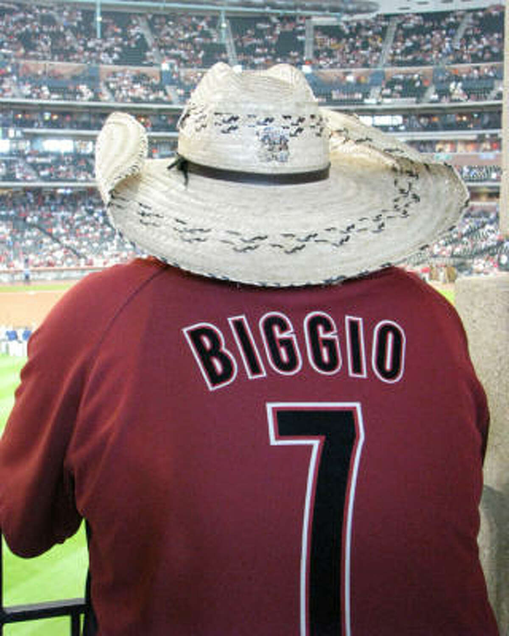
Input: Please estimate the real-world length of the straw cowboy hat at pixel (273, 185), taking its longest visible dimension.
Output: The physical length of the straw cowboy hat at pixel (273, 185) comes to roughly 43 cm.
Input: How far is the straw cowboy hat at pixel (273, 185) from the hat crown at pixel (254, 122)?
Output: Taking depth into account, the straw cowboy hat at pixel (273, 185) and the hat crown at pixel (254, 122) are 8 cm apart.
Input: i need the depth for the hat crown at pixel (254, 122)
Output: Along the camera's viewing axis, the hat crown at pixel (254, 122) is 130 cm out.
